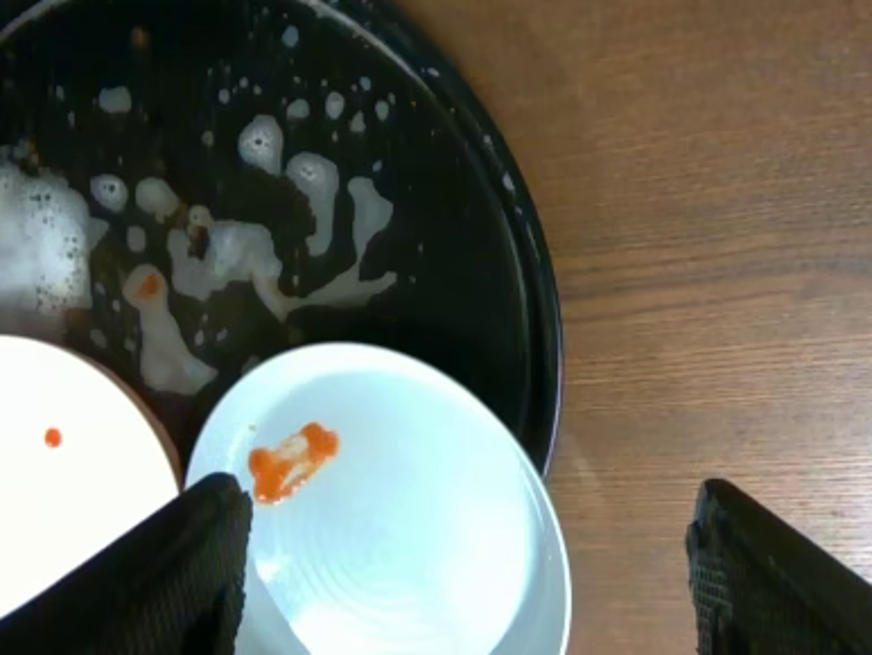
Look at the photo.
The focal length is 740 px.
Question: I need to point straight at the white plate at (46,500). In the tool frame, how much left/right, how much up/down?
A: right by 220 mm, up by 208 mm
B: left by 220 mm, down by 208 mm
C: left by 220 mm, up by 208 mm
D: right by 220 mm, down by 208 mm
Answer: B: left by 220 mm, down by 208 mm

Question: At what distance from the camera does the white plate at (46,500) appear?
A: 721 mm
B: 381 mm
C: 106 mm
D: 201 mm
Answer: B: 381 mm

